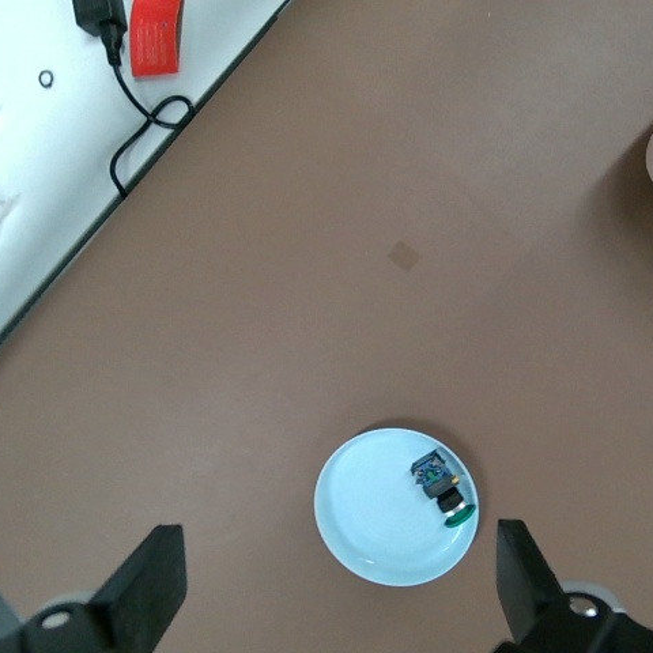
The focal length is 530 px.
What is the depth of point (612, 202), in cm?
54.5
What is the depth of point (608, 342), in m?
0.558
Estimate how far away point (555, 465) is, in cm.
57.7
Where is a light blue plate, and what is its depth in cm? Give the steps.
Position in the image: (382, 529)
Edges: (396, 429), (396, 585)
Size in the image = 585 − 429 = 156 px
Actual size ≈ 18.1 cm
Depth = focal length × actual size ÷ size in the image = 530 × 18.1 ÷ 156 = 61.5 cm
